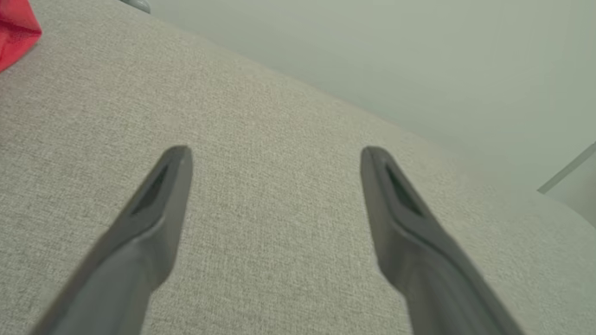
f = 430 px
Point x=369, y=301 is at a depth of 27.4cm.
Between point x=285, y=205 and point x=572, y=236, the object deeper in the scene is point x=572, y=236.
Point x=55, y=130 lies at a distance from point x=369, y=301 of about 21.6cm.
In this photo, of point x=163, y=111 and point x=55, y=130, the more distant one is point x=163, y=111.
